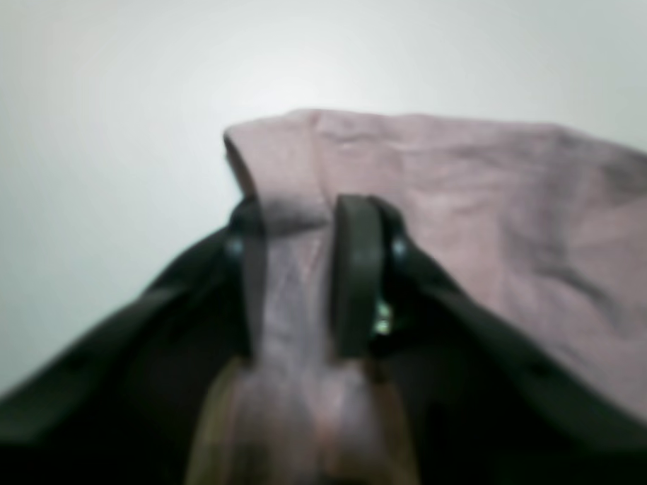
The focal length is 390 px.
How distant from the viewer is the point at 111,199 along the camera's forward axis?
11.3cm

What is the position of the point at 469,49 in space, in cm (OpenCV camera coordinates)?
(4.8, -6.4, 13.0)

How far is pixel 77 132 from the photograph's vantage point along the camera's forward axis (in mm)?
113

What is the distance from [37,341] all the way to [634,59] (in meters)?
0.213

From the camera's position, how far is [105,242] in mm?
112

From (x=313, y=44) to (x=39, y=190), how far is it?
96 millimetres

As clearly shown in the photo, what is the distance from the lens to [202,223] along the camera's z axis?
115 mm

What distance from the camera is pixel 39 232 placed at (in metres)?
0.110

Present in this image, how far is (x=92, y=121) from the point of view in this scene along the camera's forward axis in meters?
0.114

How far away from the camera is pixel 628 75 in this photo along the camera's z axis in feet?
0.440

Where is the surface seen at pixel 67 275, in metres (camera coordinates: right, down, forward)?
(-0.076, 0.010, 0.110)

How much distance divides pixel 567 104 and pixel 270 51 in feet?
0.330

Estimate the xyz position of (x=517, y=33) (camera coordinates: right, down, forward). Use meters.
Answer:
(0.065, -0.070, 0.132)

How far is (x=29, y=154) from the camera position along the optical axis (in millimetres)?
111

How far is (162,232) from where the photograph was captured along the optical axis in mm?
114

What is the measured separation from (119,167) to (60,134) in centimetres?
2.0

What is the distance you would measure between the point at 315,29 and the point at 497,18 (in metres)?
0.062
